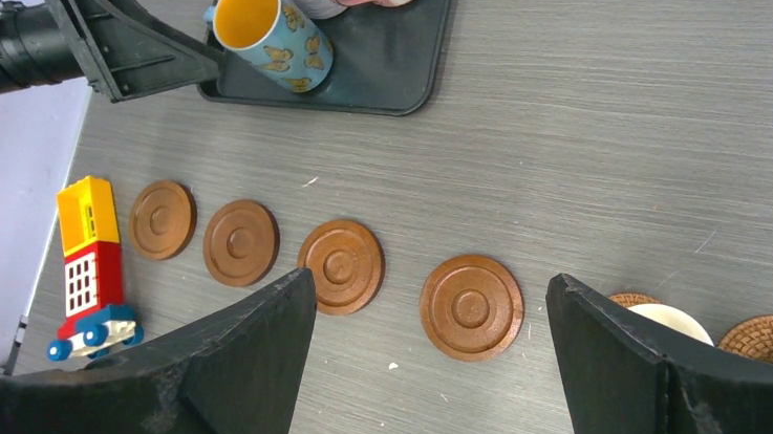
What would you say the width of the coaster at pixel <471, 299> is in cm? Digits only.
11

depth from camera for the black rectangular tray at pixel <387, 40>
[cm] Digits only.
55

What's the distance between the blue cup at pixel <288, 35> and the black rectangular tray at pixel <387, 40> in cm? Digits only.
12

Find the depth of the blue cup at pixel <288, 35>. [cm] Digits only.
48

